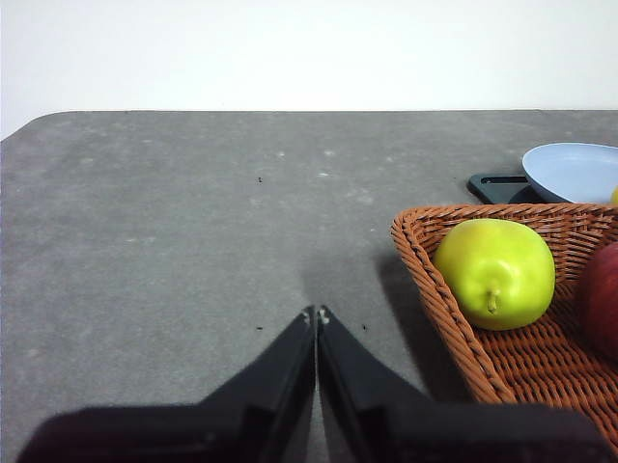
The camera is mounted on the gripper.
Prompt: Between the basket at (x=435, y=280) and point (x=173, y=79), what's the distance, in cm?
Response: 61.5 centimeters.

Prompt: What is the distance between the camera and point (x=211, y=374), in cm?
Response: 26.7 centimeters.

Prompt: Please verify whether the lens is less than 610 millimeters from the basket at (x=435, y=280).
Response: Yes.

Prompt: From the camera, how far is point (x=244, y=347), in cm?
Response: 28.7 centimeters.

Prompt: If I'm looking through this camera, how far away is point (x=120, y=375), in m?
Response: 0.264 meters.

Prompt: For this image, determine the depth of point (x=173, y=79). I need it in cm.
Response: 71.3 centimeters.

